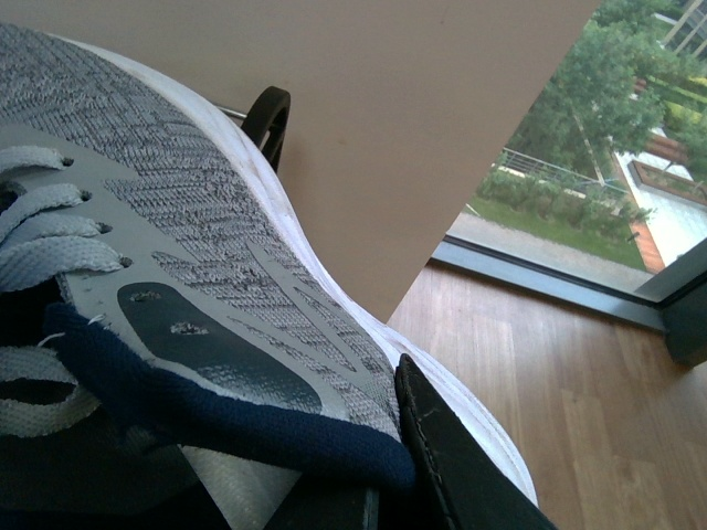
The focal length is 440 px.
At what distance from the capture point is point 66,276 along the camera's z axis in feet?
0.249

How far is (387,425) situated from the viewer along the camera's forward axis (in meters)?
0.076

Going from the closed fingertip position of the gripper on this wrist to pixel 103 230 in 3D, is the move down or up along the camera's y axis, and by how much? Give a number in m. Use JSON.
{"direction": "up", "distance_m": 0.031}

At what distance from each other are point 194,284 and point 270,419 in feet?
0.132

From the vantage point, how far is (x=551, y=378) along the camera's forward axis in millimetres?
1092

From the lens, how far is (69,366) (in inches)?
2.63

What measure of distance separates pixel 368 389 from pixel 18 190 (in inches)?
3.44

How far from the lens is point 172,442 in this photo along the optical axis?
0.199ft

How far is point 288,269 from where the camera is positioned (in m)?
0.108

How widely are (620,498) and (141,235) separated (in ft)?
3.786

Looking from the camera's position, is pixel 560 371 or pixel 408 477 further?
pixel 560 371

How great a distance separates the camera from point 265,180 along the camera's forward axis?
15.1 centimetres

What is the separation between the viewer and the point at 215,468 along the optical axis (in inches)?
2.63

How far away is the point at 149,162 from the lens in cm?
11.7

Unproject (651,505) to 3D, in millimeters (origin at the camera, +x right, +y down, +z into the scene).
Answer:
(646, 511, 946)

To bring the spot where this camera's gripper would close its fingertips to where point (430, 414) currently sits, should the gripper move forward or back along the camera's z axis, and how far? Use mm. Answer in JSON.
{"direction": "back", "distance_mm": 24}

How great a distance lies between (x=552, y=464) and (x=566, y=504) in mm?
76

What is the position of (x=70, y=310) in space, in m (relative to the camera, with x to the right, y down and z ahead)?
(-0.045, 0.006, 0.069)

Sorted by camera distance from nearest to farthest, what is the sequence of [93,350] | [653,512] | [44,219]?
[93,350]
[44,219]
[653,512]

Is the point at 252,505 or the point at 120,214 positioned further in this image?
the point at 120,214

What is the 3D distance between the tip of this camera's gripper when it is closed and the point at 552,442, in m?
1.033

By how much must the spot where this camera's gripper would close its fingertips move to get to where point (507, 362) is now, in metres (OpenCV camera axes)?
(0.371, 0.206, 0.979)

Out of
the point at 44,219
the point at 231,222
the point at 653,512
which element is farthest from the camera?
the point at 653,512

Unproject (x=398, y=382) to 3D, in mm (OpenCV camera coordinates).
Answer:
(9, 22, 85)

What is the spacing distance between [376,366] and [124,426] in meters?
0.045

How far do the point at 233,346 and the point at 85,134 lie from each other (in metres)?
0.085

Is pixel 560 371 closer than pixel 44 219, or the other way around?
pixel 44 219
